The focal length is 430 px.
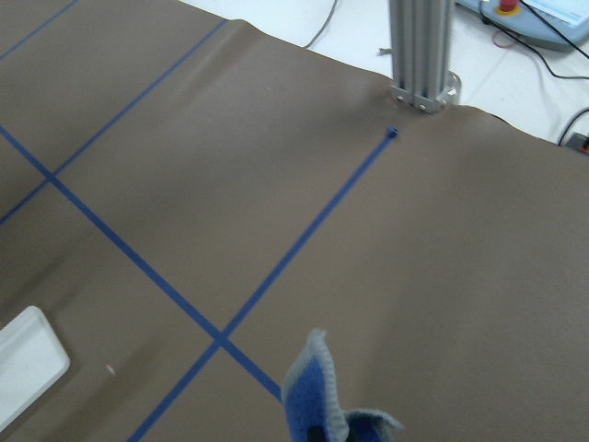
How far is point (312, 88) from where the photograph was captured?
2.054 feet

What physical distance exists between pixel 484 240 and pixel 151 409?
387 mm

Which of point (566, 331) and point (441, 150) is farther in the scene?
point (441, 150)

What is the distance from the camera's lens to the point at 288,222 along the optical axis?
0.517 meters

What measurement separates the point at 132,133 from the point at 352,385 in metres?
0.501

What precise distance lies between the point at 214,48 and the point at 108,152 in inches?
10.00

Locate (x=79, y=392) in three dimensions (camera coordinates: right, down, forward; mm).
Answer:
(-236, 189, 463)

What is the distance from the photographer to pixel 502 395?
37.1 cm

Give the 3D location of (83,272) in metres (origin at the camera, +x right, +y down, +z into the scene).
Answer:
(-0.274, 0.068, 0.548)

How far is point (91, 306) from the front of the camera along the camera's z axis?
1.700 feet

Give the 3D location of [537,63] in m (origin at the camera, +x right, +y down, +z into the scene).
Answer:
(0.386, -0.249, 0.680)

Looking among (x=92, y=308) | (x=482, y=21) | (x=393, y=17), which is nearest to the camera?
(x=393, y=17)

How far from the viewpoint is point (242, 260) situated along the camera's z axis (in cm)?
50.4

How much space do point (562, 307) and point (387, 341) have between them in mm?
165

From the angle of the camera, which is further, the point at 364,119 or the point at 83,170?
the point at 83,170

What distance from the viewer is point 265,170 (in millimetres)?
568

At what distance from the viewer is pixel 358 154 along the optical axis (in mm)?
544

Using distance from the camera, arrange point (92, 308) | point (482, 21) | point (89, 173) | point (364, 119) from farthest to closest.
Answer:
point (482, 21) → point (89, 173) → point (364, 119) → point (92, 308)

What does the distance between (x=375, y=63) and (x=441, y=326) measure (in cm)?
53.0

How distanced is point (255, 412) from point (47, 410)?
0.237 metres

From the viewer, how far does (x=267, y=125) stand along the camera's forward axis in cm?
60.9

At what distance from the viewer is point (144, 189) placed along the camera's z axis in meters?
0.600
